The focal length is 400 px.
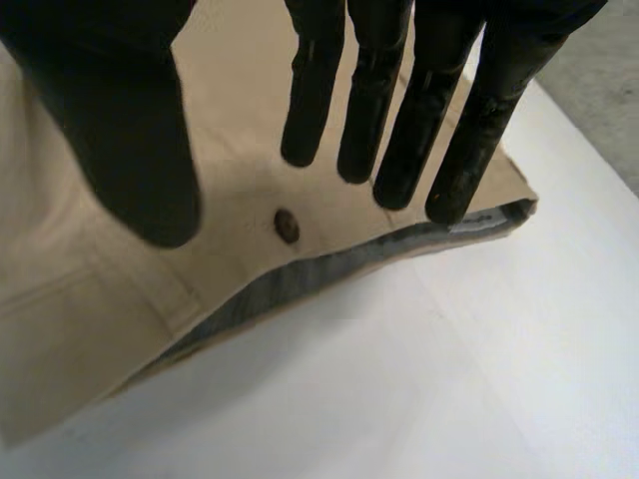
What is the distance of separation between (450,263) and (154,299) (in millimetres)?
205

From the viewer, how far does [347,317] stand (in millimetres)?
217

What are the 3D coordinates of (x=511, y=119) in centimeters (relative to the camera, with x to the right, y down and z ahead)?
(25.3, -15.1, 50.5)

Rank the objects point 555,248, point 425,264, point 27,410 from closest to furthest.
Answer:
point 27,410 → point 425,264 → point 555,248

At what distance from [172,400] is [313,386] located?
65 millimetres

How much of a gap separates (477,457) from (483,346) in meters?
0.069

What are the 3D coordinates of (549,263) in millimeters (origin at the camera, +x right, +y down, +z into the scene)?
(213, 25, 356)

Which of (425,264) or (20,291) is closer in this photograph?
(20,291)

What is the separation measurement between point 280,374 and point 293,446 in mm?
31

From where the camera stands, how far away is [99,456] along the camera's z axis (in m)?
0.137

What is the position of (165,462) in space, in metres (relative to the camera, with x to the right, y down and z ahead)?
(-0.056, 0.085, 0.146)

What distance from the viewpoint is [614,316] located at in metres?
0.366

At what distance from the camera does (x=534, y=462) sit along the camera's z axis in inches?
9.05

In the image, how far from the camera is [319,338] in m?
0.202

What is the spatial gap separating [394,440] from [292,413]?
5.8 cm

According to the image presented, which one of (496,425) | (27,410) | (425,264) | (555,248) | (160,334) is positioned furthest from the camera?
(555,248)

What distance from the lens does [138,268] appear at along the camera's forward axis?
163mm

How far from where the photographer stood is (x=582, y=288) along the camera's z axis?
1.193 ft

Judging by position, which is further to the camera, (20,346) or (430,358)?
(430,358)

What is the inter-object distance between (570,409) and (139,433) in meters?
0.275

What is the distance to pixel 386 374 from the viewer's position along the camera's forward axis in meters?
0.211

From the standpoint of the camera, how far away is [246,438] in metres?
0.163

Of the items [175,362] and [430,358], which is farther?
[430,358]
